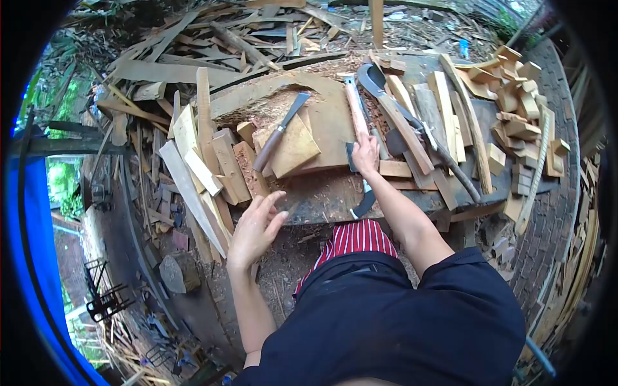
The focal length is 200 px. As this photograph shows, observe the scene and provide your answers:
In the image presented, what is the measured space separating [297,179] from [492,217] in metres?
1.447

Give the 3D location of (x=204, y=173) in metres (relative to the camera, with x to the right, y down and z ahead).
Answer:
(-0.363, -0.068, 0.602)

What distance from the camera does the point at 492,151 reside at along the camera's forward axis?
535mm

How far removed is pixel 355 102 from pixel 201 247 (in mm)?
798

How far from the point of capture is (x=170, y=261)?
130.7cm

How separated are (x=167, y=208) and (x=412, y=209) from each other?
73.90 inches

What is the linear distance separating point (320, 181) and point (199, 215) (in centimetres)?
47.5

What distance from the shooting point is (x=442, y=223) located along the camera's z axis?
3.713 feet

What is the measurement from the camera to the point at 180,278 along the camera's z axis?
4.156 ft

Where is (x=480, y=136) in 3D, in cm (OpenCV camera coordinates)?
(64.0, -21.6, 51.8)

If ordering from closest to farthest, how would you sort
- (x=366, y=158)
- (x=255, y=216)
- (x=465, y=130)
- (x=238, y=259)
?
(x=238, y=259) < (x=255, y=216) < (x=366, y=158) < (x=465, y=130)

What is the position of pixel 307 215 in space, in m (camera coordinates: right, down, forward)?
(-0.014, 0.078, 0.719)

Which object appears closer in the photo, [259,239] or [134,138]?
[259,239]

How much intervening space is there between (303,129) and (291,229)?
98.3 cm

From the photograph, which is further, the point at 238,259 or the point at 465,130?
the point at 465,130

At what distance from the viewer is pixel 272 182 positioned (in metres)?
0.729

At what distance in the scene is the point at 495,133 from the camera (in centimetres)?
53.1

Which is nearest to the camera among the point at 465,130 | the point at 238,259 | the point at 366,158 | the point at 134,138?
the point at 238,259

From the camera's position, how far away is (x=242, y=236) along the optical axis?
297 millimetres

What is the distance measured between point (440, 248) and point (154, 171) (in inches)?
76.17

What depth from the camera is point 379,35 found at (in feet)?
3.029

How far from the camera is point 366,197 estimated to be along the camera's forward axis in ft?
2.138

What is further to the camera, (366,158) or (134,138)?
(134,138)
